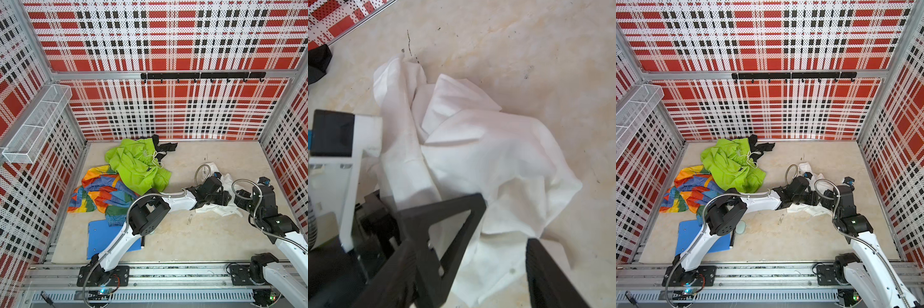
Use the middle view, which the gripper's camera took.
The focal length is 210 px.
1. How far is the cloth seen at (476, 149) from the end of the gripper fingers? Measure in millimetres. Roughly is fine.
The distance from the fingertips to the cloth seen at (476, 149) is 78 mm.
